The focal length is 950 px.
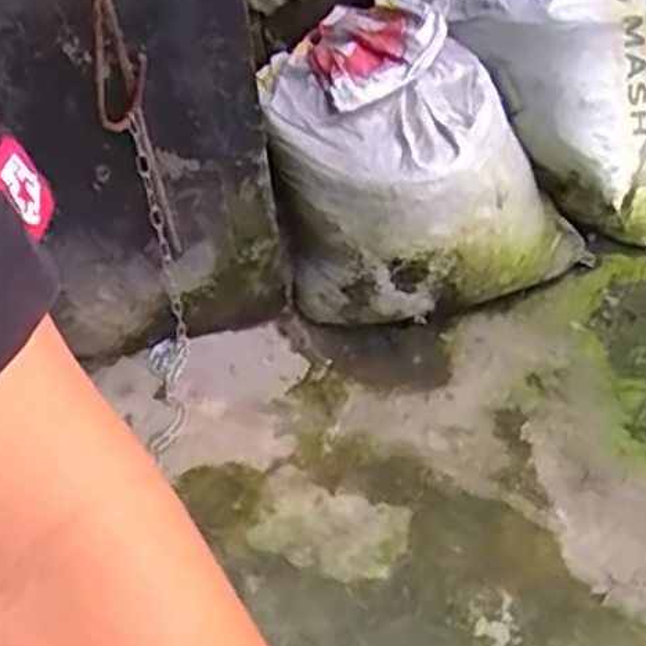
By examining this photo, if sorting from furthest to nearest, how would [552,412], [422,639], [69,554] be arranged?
[552,412], [422,639], [69,554]

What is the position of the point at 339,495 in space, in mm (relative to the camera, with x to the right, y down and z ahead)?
(25, 261, 1447)

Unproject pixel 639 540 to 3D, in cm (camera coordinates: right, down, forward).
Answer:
(47.2, 32.3, 140.9)

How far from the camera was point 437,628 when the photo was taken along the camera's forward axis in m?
1.35

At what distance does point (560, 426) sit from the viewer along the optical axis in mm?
1516

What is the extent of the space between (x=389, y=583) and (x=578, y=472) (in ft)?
1.13

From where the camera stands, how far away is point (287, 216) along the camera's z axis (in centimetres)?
153.1

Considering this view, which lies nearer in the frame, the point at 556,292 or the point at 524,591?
the point at 524,591

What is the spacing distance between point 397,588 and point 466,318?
475mm

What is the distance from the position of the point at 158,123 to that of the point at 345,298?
46.2cm

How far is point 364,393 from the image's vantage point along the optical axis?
1.55m

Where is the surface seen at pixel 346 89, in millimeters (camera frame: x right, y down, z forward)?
(37, -364, 1470)

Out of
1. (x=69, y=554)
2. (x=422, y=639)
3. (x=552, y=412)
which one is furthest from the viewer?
(x=552, y=412)

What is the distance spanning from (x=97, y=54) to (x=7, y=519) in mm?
967

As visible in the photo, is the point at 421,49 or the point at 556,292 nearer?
the point at 421,49

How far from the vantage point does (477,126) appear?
1449 millimetres

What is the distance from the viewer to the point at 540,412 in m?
1.54

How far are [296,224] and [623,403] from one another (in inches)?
24.04

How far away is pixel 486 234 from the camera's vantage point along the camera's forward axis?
1.48m

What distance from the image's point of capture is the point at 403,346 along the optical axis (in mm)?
1591

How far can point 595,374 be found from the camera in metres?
1.58

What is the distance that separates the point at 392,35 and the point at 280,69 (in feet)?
0.72

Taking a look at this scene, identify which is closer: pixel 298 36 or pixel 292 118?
pixel 292 118
